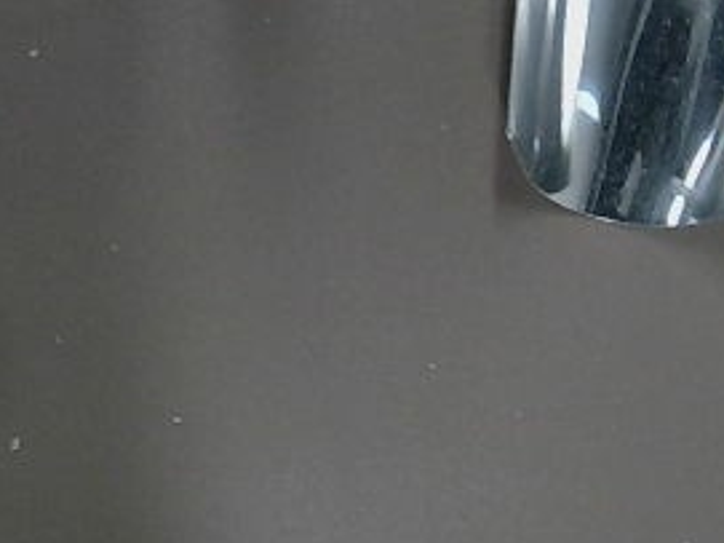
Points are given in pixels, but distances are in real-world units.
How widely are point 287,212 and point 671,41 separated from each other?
0.107 meters

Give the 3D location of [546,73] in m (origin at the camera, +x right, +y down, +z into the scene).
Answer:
(0.046, -0.050, 0.313)

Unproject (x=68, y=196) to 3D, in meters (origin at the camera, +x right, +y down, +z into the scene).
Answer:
(-0.077, -0.020, 0.324)

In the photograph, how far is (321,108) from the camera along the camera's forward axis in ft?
1.073

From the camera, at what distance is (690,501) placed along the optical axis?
0.337 metres

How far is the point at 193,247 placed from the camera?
1.073 feet

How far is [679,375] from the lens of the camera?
33.6 cm

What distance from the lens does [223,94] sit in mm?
325

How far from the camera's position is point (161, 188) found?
12.82 inches

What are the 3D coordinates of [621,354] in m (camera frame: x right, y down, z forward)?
(0.070, 0.022, 0.335)

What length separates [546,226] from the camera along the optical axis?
1.089 ft

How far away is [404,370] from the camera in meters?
0.332

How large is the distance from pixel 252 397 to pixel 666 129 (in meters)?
0.128

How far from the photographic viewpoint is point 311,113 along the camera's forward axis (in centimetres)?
32.7

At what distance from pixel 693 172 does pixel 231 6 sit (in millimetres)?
127

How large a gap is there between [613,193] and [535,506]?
0.285 feet

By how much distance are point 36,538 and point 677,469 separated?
17.4 cm

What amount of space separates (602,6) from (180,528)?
174 mm
